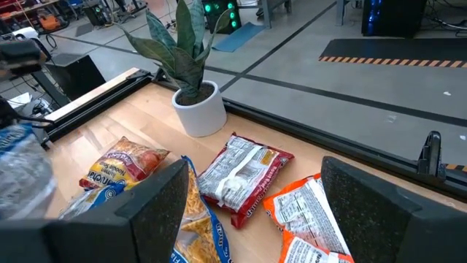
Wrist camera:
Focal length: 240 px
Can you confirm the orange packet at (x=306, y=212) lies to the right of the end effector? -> yes
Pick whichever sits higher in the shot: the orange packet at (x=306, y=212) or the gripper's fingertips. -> the gripper's fingertips
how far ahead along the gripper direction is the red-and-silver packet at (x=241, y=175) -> ~20 cm
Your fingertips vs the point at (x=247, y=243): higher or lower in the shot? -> higher
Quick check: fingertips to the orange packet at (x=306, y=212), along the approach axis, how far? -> ~12 cm
